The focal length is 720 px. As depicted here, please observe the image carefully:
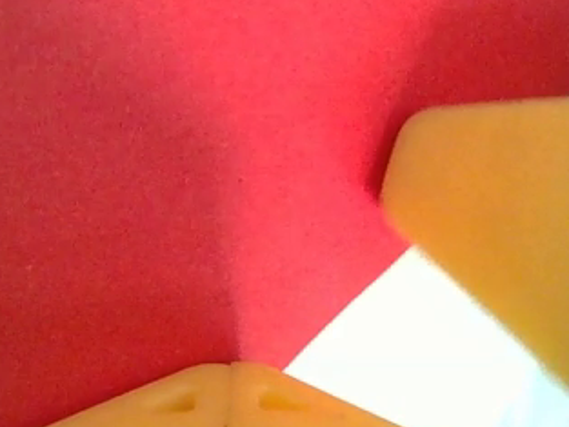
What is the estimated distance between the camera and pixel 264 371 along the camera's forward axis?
0.295 ft

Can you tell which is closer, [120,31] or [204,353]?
[120,31]

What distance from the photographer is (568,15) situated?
0.109 meters

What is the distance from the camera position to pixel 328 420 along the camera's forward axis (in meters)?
0.078

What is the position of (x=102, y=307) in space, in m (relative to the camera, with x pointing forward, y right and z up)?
(0.078, -0.020, -0.010)

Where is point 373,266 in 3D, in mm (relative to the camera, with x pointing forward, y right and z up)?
(103, 12, -7)

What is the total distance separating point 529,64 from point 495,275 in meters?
0.043

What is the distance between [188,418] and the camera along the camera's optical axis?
0.253ft

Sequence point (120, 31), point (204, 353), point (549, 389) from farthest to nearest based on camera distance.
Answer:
point (549, 389) → point (204, 353) → point (120, 31)

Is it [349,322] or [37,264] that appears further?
[349,322]

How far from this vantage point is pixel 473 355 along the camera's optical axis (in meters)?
0.129

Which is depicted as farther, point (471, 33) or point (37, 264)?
point (471, 33)

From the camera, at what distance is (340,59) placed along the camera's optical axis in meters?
0.085

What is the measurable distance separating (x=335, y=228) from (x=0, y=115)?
4.6 centimetres

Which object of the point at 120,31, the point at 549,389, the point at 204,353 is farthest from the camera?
the point at 549,389

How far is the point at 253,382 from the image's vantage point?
8.7 cm

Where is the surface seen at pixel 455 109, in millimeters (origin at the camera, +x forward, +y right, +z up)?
(89, 21, 13)

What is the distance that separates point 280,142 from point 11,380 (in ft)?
0.129

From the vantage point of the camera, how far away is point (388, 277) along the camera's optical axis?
106 mm

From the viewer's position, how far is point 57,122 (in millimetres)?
68

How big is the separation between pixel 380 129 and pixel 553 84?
37 mm

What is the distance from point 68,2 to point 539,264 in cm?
5.3

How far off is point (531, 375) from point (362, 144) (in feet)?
0.251
